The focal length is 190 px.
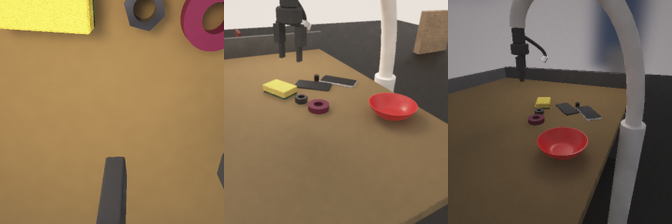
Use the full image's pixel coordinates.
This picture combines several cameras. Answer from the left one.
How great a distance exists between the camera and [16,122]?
332 millimetres

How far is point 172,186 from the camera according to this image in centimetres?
40.2

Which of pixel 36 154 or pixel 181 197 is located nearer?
pixel 36 154

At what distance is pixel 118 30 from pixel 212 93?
160mm

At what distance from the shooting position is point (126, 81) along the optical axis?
0.266 m

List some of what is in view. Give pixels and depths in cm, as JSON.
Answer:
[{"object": "nut", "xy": [149, 20], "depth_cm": 19.8}]

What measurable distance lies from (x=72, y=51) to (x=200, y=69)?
16.9 centimetres

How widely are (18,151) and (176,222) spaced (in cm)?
41.5

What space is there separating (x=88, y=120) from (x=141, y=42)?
14.8 centimetres

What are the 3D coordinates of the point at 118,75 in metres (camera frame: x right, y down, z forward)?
(0.009, -0.050, 0.261)

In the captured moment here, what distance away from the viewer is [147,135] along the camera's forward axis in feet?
1.058

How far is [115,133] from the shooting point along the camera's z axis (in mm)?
325

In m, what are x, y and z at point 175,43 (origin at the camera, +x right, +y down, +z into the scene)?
(0.079, -0.085, 0.226)

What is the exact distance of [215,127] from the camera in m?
0.297

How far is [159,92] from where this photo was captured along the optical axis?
270mm

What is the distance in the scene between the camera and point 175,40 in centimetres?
22.4
